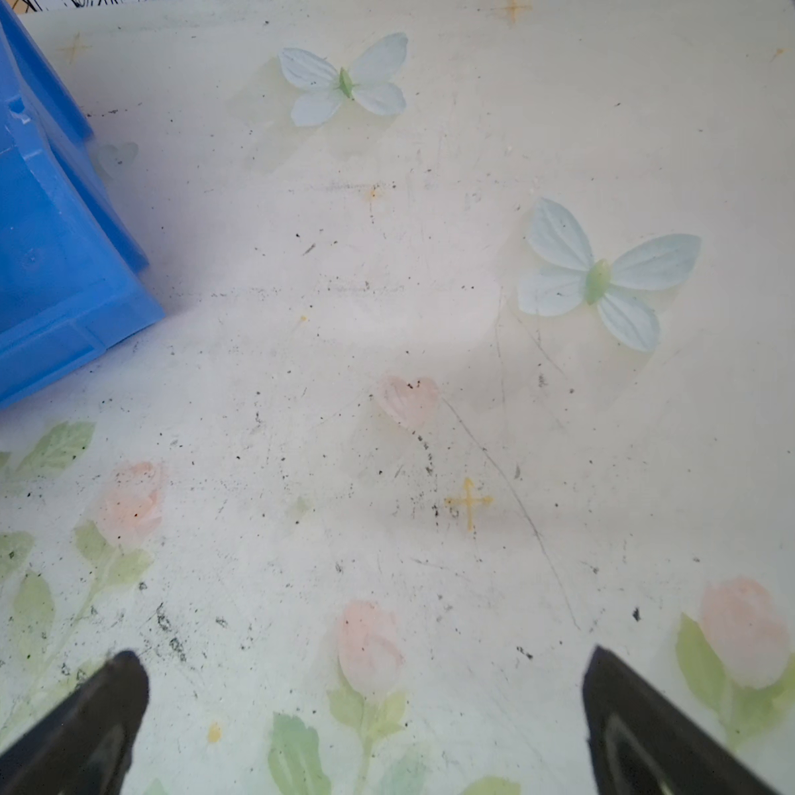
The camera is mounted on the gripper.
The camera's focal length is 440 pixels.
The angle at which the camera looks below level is 70 deg.
